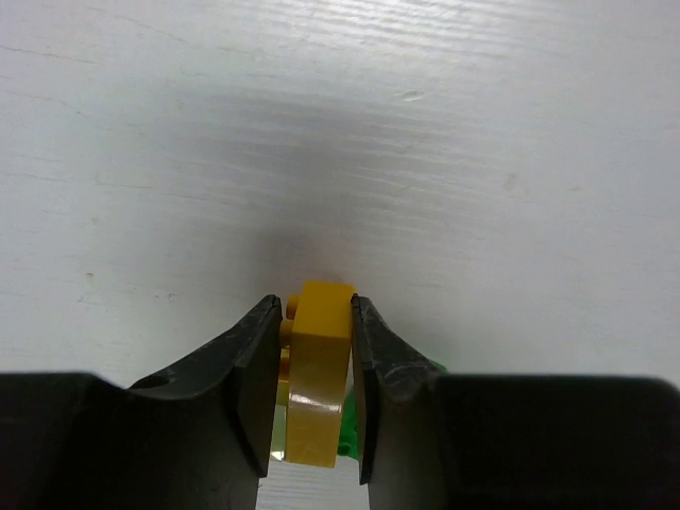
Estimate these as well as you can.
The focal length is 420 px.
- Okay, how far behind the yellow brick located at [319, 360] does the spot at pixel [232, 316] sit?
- 1.9 inches
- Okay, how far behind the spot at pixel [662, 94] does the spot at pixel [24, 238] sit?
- 0.9 inches
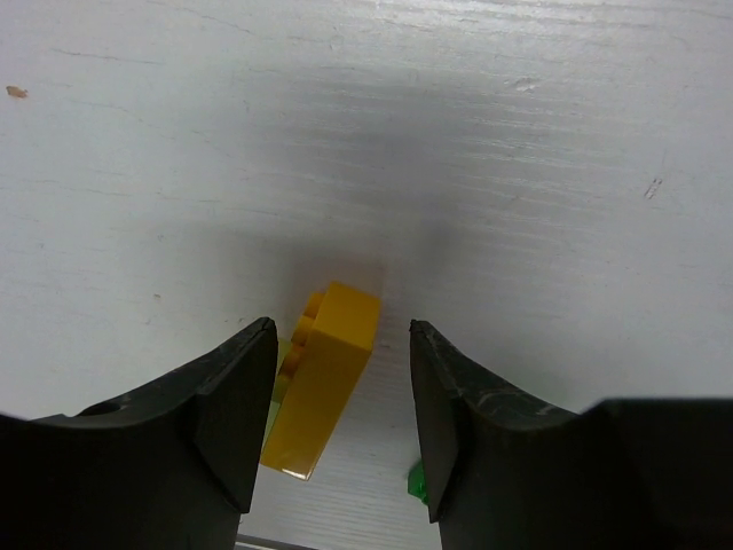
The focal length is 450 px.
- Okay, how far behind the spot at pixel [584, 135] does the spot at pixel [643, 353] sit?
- 1.1 inches
